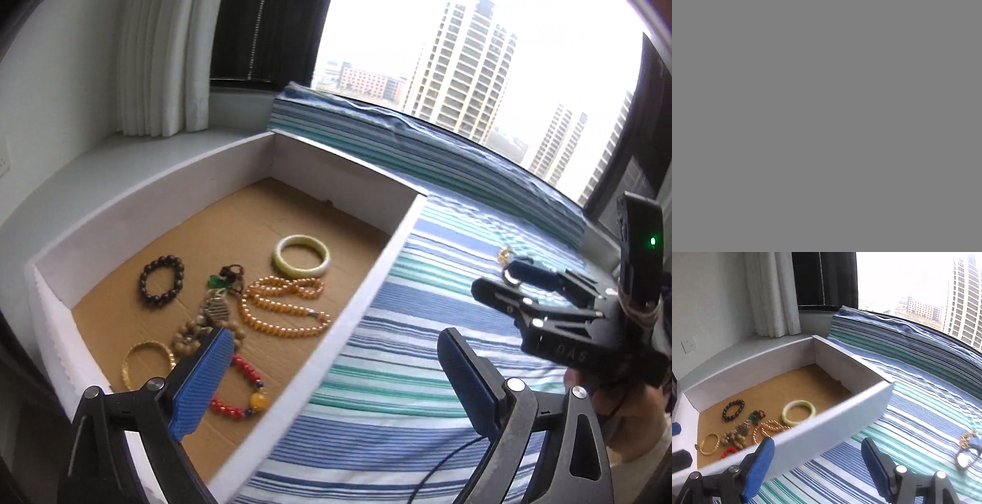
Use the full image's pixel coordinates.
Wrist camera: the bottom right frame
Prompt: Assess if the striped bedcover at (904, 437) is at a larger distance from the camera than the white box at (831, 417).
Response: Yes

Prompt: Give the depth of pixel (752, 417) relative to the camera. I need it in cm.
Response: 31.7 cm

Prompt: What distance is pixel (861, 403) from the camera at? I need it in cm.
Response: 23.7 cm

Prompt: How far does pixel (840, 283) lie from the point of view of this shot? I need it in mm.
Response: 703 mm

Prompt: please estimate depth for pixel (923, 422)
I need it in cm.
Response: 29.9 cm

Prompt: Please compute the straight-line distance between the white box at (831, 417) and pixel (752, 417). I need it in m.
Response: 0.220 m

